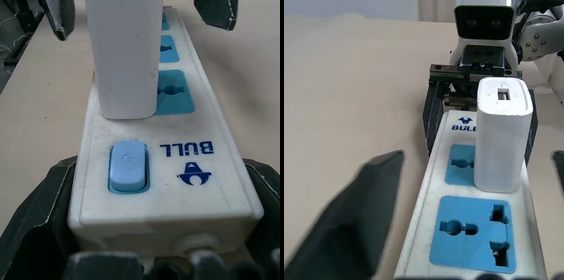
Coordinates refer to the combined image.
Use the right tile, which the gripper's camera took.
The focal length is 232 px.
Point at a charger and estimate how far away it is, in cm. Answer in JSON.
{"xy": [501, 133], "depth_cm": 10.1}
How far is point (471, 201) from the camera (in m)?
0.110
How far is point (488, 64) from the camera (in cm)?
18.8
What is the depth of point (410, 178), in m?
0.177
